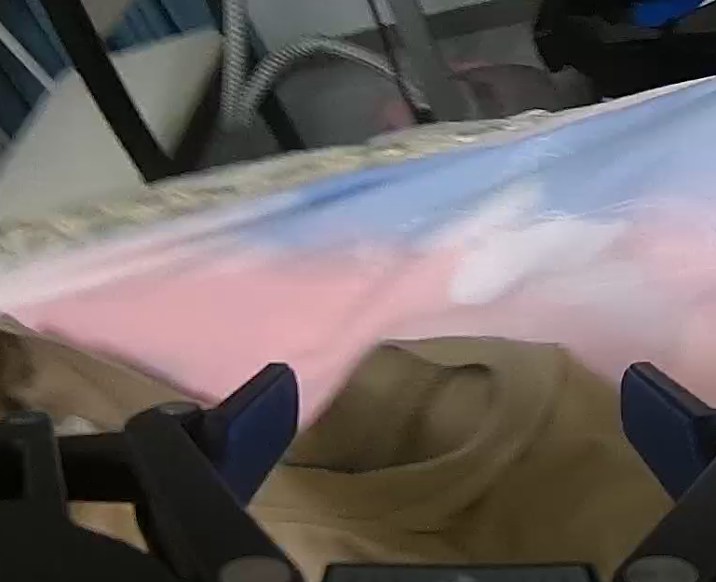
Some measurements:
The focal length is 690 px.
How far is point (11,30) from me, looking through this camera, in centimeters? 157.4
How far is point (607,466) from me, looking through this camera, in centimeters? 13.6
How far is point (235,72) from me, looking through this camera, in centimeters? 97.5
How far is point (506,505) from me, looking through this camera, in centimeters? 13.9
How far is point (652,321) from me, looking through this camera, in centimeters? 18.7
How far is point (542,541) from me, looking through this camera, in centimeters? 13.5
